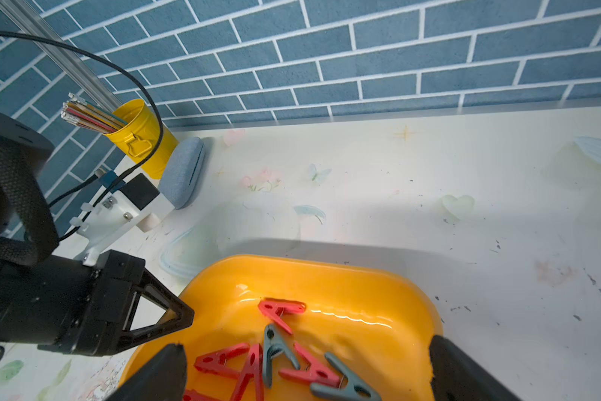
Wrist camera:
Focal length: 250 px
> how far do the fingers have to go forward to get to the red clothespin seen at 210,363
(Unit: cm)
10.1
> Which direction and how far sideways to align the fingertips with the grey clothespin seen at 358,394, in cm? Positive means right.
4.9
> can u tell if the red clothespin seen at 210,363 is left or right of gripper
left
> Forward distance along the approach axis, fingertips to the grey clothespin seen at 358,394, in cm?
6.6
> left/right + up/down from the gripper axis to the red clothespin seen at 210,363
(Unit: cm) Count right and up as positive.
-9.3, -16.0
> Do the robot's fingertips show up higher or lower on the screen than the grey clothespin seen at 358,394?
higher
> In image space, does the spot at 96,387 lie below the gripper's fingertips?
yes
